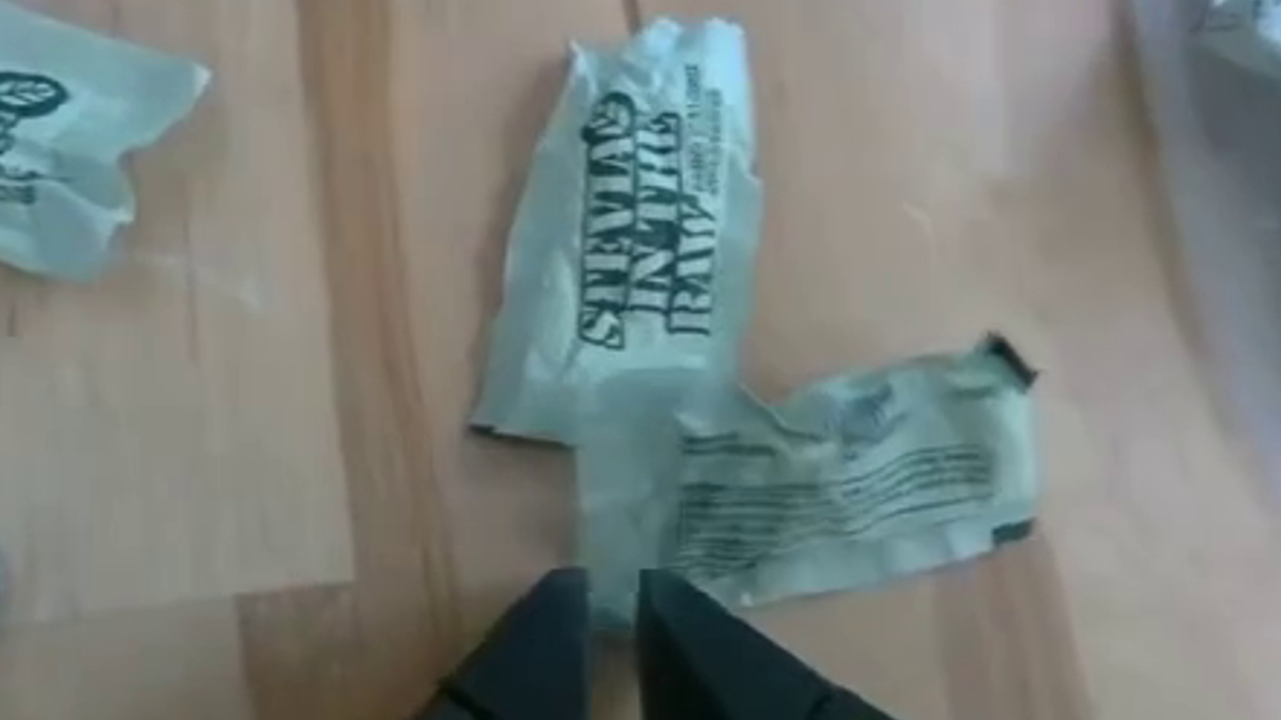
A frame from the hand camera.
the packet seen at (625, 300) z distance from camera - 11 centimetres
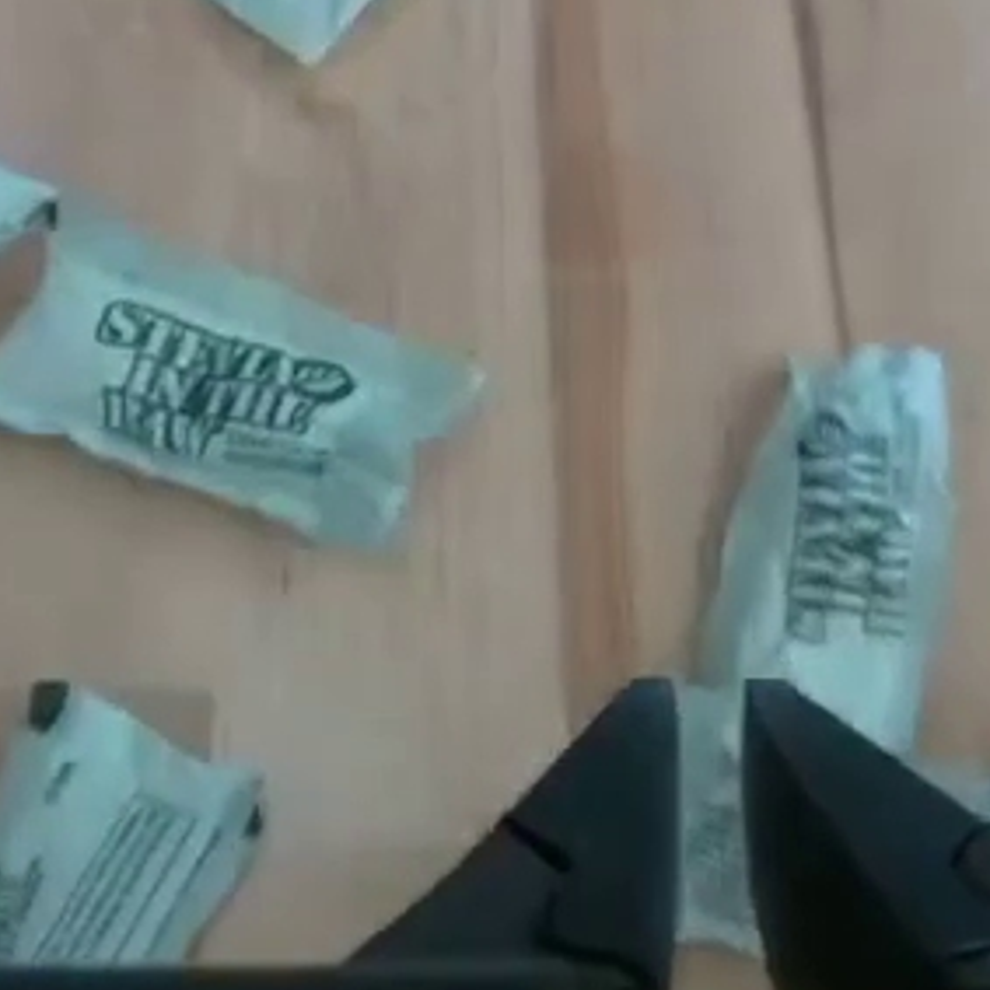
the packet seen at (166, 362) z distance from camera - 15 centimetres
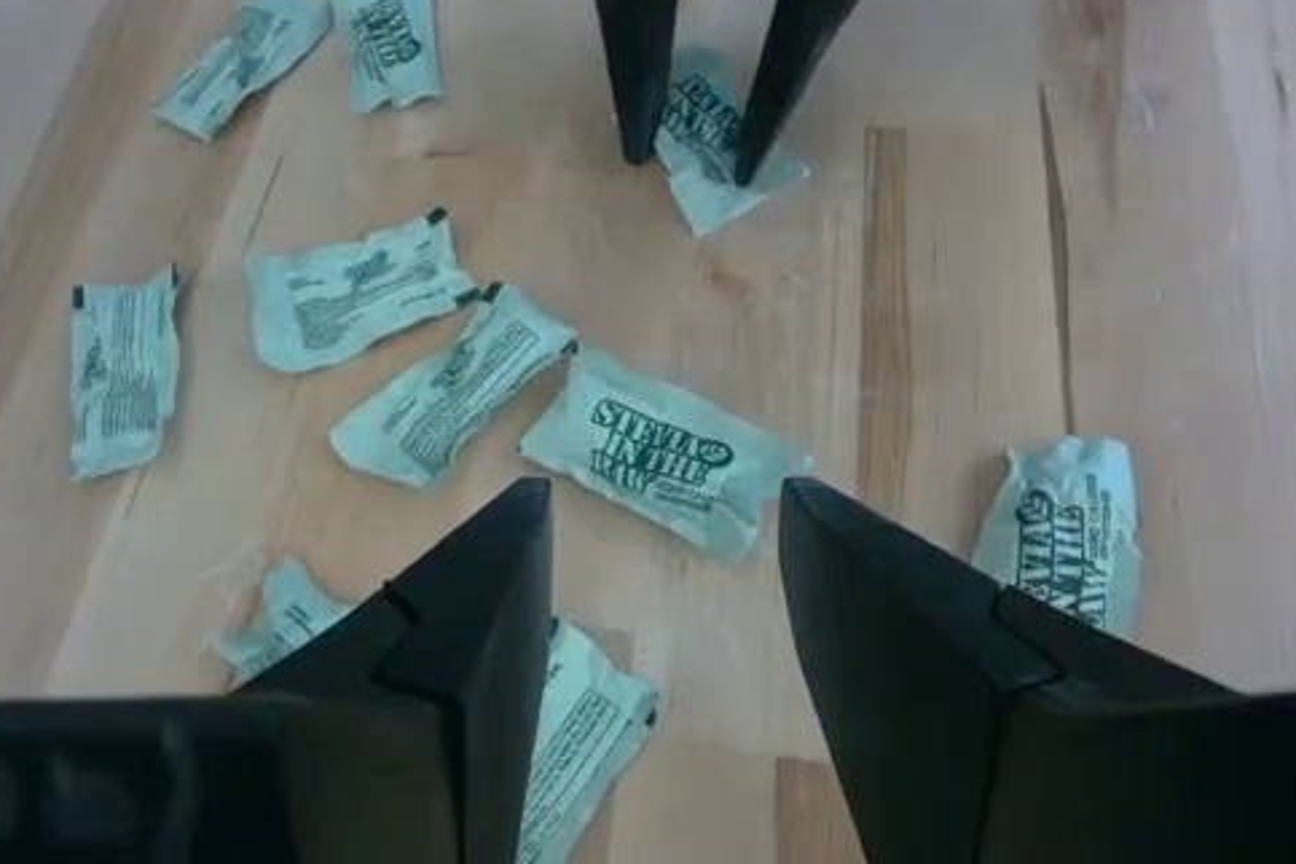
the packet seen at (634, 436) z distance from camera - 20 centimetres
